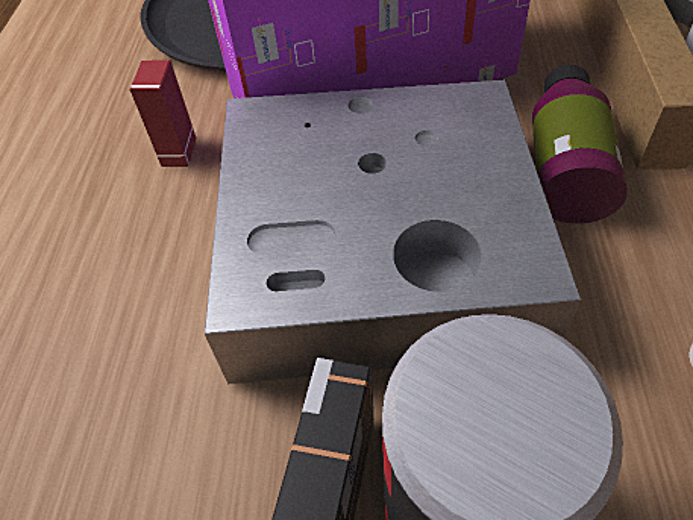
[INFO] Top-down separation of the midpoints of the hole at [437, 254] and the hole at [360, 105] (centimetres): 11.6 centimetres
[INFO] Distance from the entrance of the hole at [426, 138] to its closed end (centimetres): 0.3 centimetres
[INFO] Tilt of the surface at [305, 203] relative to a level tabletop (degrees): 0°
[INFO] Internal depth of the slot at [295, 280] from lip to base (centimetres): 0.9 centimetres
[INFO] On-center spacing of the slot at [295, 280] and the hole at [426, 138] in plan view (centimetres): 11.5 centimetres
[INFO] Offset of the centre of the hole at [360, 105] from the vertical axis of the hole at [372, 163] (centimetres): 4.8 centimetres
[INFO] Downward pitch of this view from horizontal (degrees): 55°
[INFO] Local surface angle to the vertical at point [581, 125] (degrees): 84°
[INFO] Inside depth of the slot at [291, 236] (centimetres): 0.4 centimetres
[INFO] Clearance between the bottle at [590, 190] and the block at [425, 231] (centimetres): 0.8 centimetres
